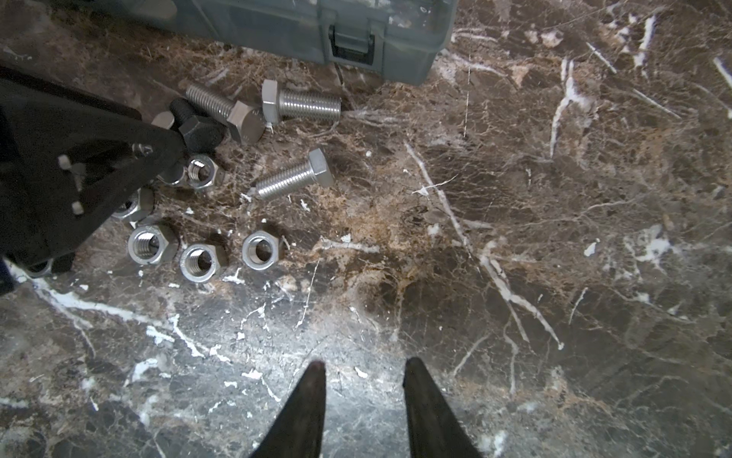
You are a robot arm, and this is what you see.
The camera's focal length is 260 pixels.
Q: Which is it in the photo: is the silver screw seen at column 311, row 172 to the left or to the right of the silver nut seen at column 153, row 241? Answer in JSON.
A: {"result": "right"}
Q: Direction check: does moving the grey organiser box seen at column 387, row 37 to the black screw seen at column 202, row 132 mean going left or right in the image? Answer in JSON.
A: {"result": "left"}
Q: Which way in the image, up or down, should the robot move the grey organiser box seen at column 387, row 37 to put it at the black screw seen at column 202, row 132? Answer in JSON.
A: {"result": "down"}
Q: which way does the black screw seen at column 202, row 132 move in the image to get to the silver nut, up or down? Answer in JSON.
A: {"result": "down"}
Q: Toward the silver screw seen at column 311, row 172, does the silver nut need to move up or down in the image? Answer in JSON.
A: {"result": "up"}
